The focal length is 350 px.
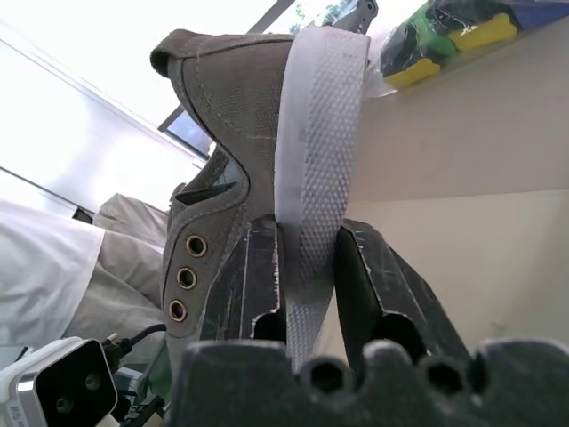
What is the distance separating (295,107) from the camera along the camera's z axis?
3.23 inches

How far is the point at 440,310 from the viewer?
0.064 m

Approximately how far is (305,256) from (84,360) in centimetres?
17.0

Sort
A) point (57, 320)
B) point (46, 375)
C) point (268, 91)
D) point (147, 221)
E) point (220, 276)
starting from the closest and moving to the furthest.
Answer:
point (220, 276) → point (268, 91) → point (46, 375) → point (57, 320) → point (147, 221)

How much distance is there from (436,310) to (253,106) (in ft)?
0.262

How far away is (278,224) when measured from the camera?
86 millimetres

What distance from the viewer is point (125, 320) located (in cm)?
78.6

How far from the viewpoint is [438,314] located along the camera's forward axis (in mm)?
63

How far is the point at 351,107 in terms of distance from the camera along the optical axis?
0.083 metres

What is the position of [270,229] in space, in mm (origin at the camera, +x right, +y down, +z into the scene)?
(-2, 4, 82)

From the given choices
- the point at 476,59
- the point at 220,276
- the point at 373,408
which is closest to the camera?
the point at 373,408

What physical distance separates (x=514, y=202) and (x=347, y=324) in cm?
25.6

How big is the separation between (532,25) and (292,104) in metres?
0.366

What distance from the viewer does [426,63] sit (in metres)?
0.415

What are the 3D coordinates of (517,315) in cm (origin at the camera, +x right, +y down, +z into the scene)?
(15.6, 6.7, 22.8)

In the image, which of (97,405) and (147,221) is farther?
(147,221)

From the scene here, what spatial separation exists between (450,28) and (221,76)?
1.160 ft

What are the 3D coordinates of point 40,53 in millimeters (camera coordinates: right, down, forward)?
(-821, -543, 1187)

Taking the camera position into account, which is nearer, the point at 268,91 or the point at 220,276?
the point at 220,276

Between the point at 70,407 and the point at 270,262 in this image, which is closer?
the point at 270,262

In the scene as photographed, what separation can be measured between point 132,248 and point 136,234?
0.156 meters

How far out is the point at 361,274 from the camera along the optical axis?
2.73 inches

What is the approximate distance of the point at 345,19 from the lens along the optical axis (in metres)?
0.569
